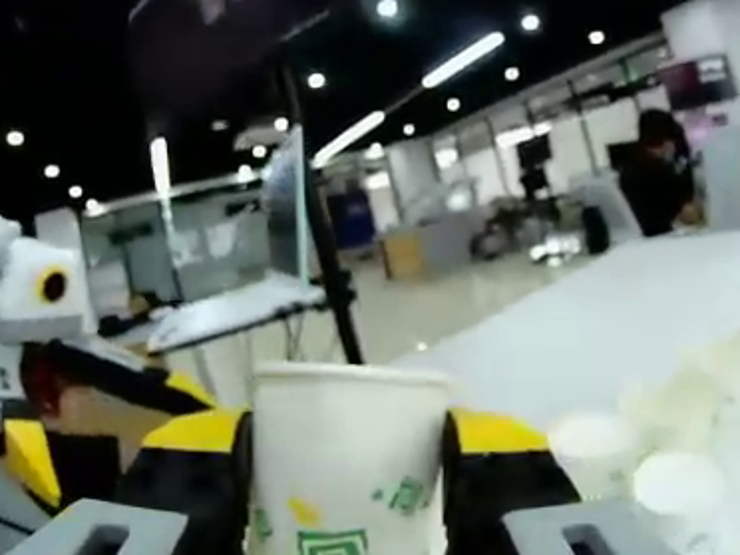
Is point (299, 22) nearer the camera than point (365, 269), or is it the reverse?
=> point (299, 22)
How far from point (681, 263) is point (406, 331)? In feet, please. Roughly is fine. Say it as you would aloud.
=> ten feet
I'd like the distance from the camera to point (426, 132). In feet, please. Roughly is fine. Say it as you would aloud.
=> eighteen feet
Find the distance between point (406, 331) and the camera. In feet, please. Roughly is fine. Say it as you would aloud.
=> twelve feet
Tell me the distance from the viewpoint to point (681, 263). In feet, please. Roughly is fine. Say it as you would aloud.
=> two feet
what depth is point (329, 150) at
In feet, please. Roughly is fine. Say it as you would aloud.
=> eighteen feet
